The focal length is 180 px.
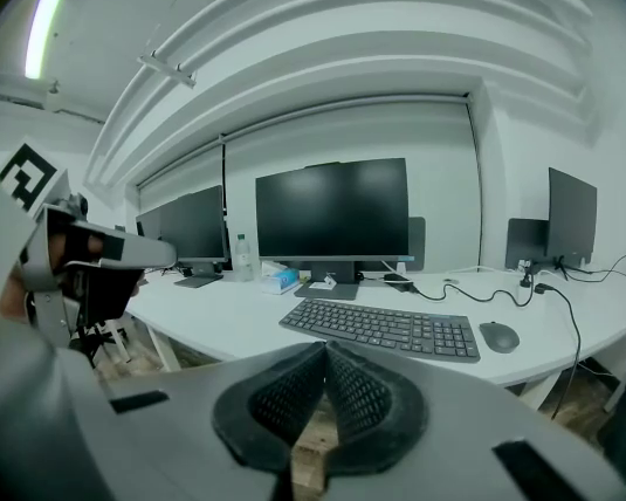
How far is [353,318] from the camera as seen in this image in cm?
37.7

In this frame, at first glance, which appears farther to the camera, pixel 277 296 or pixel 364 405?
pixel 277 296

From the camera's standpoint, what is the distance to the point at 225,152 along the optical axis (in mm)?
1256

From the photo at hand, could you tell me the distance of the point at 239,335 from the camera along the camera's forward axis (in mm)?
372

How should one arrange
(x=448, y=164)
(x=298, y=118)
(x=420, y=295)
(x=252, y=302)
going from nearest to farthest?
1. (x=420, y=295)
2. (x=252, y=302)
3. (x=448, y=164)
4. (x=298, y=118)

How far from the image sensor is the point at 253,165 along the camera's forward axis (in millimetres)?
1183

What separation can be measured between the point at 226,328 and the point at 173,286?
61.5 cm

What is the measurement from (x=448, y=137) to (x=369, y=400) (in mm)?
1243

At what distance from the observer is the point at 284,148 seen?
1086mm

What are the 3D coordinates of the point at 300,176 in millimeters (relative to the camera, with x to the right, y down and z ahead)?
(-46, -256, 589)

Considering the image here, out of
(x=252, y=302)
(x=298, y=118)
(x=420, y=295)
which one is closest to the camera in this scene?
(x=420, y=295)

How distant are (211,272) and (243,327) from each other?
1.874 ft

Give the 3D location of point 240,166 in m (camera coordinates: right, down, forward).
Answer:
(-0.545, -0.623, 1.221)

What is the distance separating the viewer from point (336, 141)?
97.6 cm

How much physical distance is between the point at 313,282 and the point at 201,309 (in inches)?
15.98

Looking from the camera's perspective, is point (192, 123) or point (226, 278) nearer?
point (226, 278)

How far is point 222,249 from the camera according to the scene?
69.8 centimetres

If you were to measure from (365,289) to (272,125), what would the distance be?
4.000ft

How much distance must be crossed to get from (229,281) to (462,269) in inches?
49.91

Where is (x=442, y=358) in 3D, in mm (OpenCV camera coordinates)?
(216, 182, 222)

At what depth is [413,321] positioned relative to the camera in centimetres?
32.5

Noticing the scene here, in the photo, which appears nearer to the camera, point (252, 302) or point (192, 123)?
point (252, 302)

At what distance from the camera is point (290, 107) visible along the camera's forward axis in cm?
98.1
